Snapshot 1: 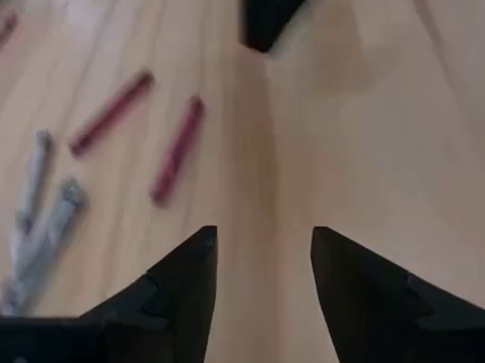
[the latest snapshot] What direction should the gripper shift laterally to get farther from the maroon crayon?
right

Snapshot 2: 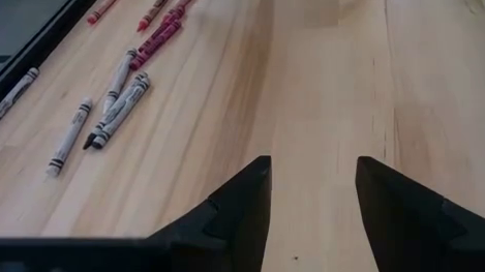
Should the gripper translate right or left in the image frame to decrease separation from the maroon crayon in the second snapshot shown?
left

